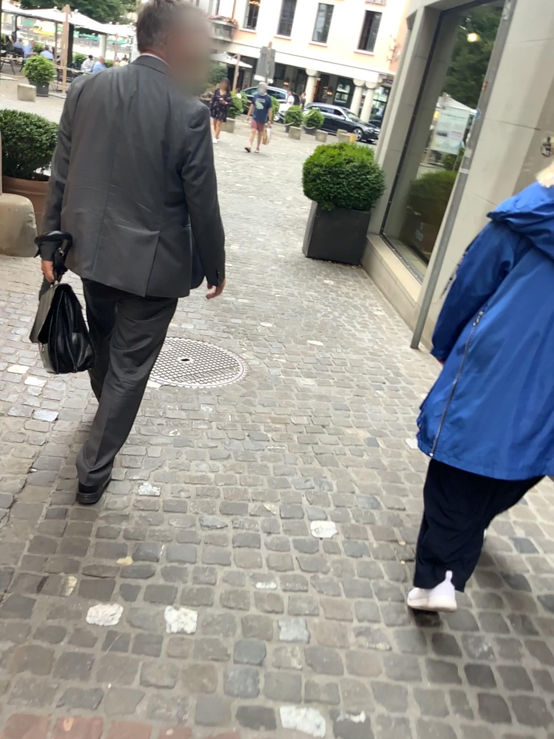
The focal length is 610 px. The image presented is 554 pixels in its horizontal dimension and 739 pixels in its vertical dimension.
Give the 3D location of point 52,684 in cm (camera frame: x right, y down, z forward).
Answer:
(-55, 79, 150)

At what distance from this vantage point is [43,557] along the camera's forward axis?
1891 mm

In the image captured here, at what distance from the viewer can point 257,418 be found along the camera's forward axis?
2.97 meters

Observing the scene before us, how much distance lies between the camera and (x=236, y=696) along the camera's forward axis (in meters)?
1.55

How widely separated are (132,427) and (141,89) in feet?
4.64

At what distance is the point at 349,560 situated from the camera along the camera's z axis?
82.5 inches

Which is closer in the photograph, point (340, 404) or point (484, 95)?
point (340, 404)

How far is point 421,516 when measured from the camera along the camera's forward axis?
1878 millimetres

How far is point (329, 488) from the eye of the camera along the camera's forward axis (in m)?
2.50

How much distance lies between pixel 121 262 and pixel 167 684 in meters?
1.23

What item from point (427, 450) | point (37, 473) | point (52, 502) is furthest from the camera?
point (37, 473)

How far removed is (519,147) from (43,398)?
9.59ft

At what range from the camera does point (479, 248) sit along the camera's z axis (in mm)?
1754

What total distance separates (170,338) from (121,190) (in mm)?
1950

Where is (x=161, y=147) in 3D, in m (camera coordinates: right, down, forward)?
(-0.35, -0.65, 1.87)

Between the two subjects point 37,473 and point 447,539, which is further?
point 37,473

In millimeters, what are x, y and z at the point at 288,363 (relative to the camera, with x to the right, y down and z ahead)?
(76, 14, 3705)

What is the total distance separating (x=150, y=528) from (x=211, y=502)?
275 millimetres

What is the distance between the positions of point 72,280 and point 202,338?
1886 mm

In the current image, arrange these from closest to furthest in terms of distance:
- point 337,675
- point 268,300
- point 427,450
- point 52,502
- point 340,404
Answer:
point 337,675 < point 427,450 < point 52,502 < point 340,404 < point 268,300

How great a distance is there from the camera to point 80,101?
1.88 meters

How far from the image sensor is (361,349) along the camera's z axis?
13.6ft
